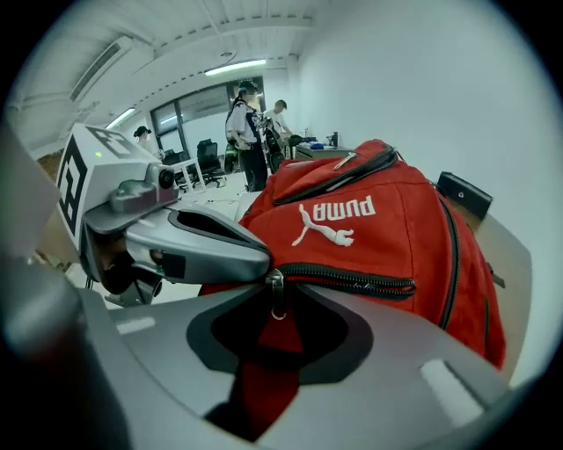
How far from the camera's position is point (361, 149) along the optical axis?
0.185 m

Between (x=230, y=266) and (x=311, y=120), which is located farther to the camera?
(x=311, y=120)

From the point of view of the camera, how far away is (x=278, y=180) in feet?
0.843

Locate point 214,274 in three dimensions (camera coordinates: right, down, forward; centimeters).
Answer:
(-5.0, 3.8, 8.7)

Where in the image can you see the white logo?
(334, 217)

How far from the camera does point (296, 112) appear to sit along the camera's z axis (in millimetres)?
2511

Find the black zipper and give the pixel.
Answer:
(353, 280)

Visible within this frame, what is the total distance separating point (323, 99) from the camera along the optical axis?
140.8cm

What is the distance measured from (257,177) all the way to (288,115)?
2326 millimetres

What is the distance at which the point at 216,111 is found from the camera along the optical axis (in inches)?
100.10

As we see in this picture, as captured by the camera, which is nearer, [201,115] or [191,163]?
[191,163]

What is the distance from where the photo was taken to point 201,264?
0.272 ft

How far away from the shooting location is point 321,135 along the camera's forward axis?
1.765 m

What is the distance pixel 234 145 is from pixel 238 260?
168.1 centimetres

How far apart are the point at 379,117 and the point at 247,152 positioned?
1347 mm

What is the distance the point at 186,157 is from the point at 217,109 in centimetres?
155.2

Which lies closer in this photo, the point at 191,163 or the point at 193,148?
the point at 191,163

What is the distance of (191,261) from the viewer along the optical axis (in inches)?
3.18

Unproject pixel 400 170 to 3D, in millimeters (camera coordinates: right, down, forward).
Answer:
(148, -66, 131)
